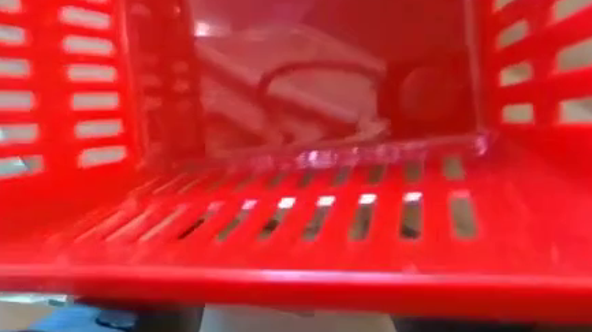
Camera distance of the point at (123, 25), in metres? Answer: Around 0.119 m.
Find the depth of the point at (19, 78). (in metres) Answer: It's 0.095 m away.
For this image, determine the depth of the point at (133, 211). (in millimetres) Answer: The depth is 104 mm.
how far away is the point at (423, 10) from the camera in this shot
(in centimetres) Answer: Looks like 10.0 cm.
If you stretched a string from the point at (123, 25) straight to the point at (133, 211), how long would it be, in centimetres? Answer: Roughly 5.3 cm.
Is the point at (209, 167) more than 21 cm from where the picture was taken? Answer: No
